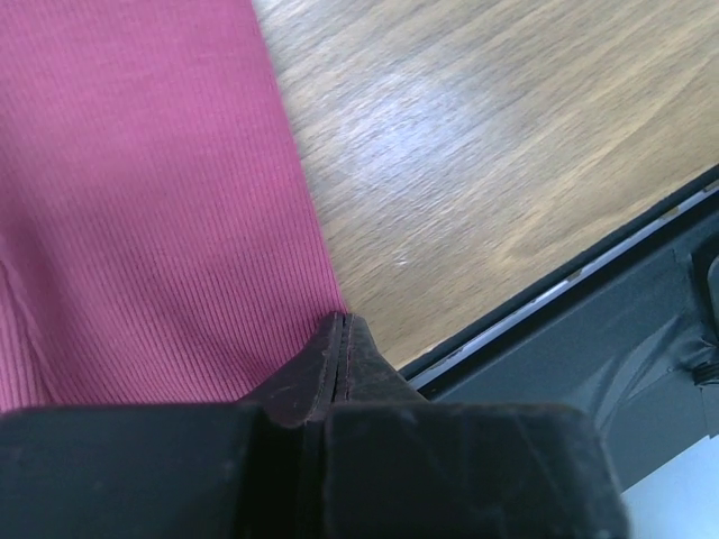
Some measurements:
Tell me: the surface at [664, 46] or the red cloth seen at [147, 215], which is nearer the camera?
red cloth seen at [147, 215]

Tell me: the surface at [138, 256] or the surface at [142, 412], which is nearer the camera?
surface at [142, 412]

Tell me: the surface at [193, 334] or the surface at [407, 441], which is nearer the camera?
surface at [407, 441]

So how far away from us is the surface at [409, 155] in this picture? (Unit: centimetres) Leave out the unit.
13.7

